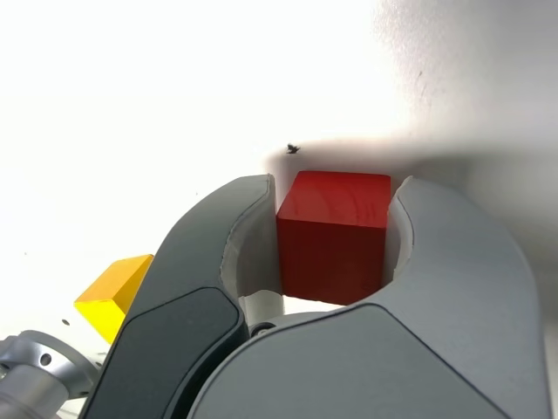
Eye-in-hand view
> Which side of the red cube at (332, 216), right or left from the camera's view, can a gripper come in from sideways with no risk of bumping the yellow cube at (105, 301)?
right
> With x counting up from the image's left edge, would assigning the red cube at (332, 216)'s x to the yellow cube at (105, 301) by mistake give an x that is too small or too large?
too large
